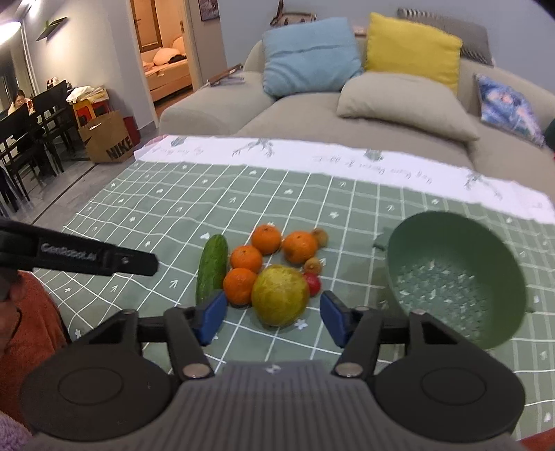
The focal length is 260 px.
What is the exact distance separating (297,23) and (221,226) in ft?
3.728

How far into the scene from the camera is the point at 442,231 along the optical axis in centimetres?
30.5

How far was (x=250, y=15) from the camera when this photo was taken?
1.112m

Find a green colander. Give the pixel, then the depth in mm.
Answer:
(454,274), 312 mm

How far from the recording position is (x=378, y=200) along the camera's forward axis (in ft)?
1.470

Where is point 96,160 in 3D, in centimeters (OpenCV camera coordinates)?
(-148.9, -61.6, 173.7)

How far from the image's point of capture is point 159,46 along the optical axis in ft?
12.308

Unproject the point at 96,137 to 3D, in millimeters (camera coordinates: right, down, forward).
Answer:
(-1371, -742, 1559)

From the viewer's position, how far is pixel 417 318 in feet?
0.265

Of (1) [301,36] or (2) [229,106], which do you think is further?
(1) [301,36]

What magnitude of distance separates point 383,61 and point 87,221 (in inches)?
47.37

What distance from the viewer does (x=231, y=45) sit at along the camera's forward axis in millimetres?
1303

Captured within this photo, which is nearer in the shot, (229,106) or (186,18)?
(229,106)

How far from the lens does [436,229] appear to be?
30.5 cm

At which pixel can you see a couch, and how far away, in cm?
[384,134], 63.8 cm

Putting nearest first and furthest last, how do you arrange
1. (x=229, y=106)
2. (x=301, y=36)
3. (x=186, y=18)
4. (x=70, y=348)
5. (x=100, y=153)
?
1. (x=70, y=348)
2. (x=229, y=106)
3. (x=301, y=36)
4. (x=100, y=153)
5. (x=186, y=18)

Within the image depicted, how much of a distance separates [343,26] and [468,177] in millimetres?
927

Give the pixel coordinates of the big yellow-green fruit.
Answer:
(279,295)

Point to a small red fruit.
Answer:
(314, 283)

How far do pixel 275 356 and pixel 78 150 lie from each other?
10.562 ft

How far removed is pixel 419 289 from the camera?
0.308 m
